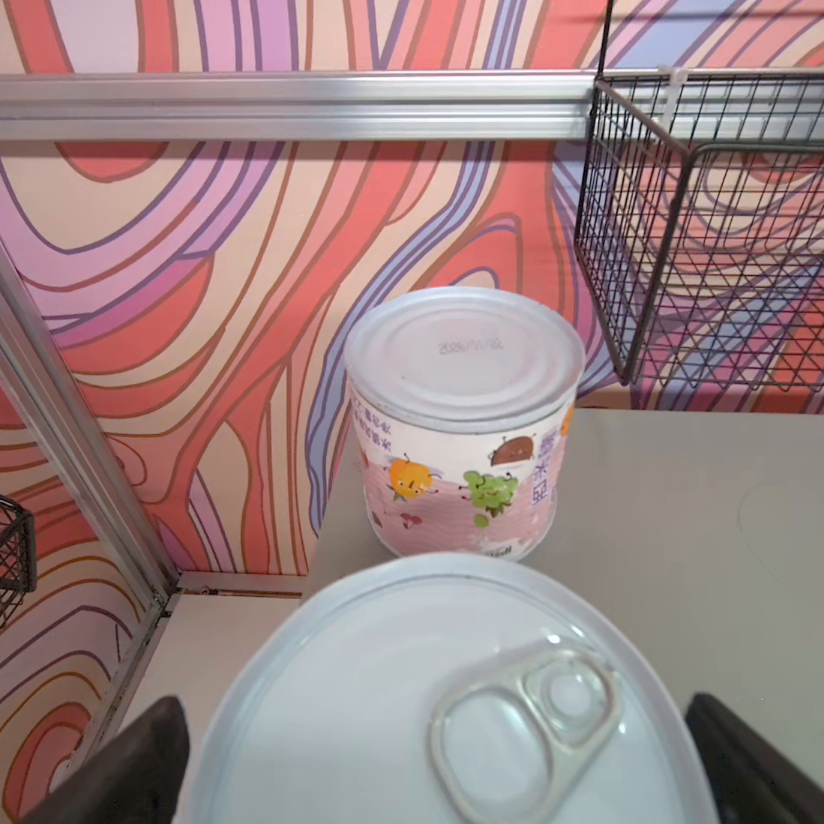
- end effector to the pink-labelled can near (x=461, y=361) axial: 89mm
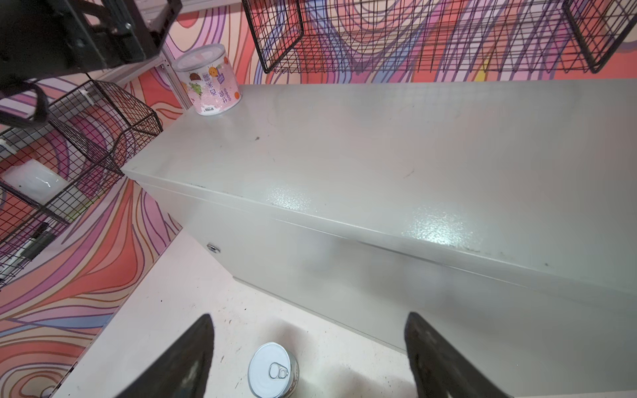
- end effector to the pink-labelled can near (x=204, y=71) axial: 268mm
